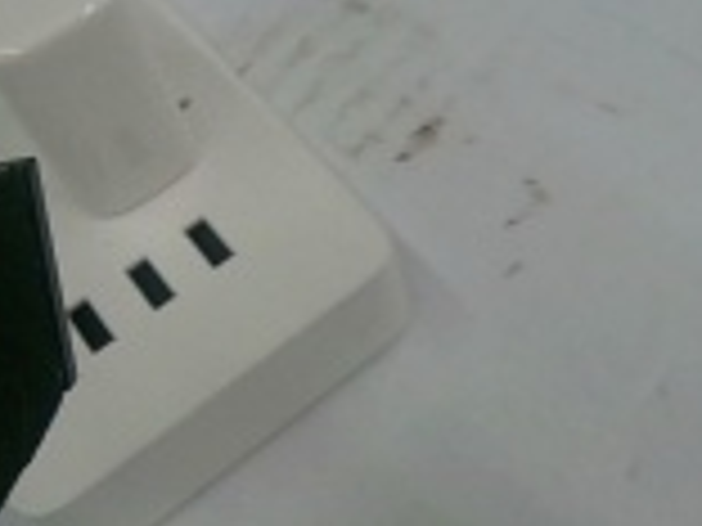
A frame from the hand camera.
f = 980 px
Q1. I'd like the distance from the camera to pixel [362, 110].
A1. 25.2 cm

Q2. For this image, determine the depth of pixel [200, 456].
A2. 19.6 cm

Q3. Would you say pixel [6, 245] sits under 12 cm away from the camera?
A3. yes

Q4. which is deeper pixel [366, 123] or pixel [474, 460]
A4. pixel [366, 123]

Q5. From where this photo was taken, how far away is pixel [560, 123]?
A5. 23.9 cm

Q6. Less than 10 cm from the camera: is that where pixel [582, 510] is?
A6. no

